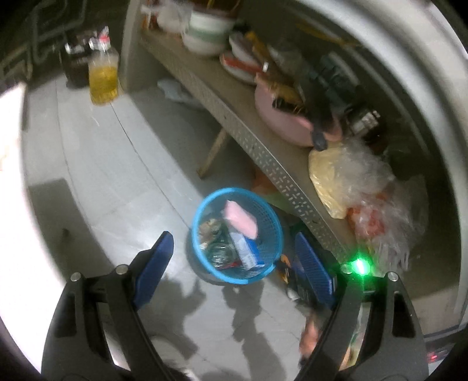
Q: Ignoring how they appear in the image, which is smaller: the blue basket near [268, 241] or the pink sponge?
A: The pink sponge.
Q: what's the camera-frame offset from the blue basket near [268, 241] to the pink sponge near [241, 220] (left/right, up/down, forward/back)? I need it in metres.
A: Left 0.083 m, up 0.072 m and back 0.034 m.
